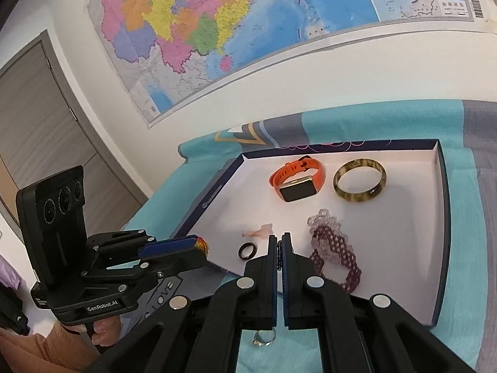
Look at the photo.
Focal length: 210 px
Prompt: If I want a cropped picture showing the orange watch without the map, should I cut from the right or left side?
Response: left

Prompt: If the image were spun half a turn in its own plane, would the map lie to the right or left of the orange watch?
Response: right

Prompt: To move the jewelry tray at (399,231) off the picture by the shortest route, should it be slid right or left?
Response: right

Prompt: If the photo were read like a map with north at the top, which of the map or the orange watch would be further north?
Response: the map

